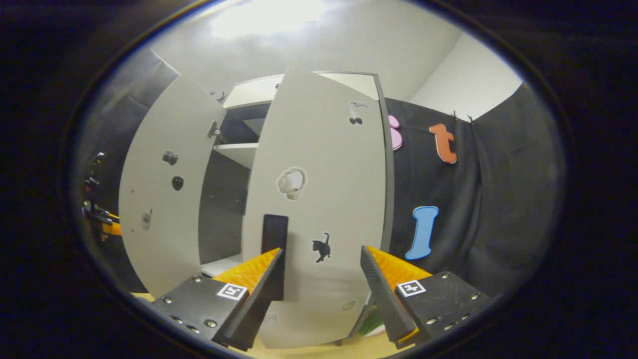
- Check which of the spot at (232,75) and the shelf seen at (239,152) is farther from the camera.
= spot at (232,75)
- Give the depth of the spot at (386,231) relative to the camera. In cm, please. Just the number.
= 28.7
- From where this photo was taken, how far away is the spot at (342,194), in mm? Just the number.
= 263
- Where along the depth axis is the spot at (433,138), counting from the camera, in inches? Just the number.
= 27.6
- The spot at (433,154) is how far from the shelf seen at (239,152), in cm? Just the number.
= 89.3
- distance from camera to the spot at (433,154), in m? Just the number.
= 0.685
